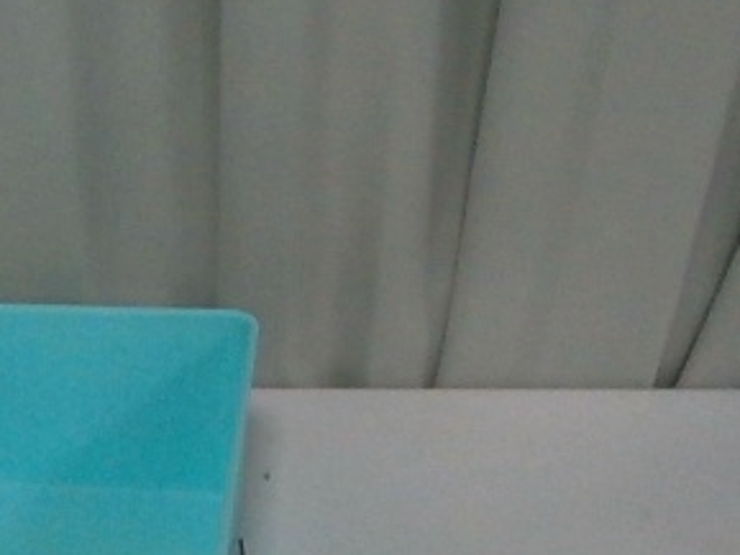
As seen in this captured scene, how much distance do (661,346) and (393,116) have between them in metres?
0.214

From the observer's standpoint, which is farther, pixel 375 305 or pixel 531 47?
pixel 375 305

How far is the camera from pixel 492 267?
0.563 meters

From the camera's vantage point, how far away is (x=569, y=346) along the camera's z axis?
60.0cm

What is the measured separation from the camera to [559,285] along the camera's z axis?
572mm

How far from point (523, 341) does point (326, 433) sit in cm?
12.6

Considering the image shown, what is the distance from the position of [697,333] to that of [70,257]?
1.174 ft

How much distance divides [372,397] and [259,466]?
0.093 m

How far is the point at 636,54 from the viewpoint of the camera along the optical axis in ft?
1.620

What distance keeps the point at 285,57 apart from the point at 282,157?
52 mm

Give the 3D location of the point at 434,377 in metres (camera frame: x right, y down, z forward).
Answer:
(0.037, 0.060, 0.611)

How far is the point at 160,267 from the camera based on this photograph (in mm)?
551

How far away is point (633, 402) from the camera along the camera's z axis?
61.4 cm

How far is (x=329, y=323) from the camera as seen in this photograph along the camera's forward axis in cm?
58.4

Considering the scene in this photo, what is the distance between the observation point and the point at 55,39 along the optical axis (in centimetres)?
47.0

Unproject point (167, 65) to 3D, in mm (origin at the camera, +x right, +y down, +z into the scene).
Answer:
(-98, -102, 495)

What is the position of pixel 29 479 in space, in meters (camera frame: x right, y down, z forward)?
(-0.171, 0.101, 0.494)

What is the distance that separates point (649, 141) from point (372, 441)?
20.9 cm

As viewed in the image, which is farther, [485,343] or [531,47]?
[485,343]

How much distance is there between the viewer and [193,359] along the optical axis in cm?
47.0
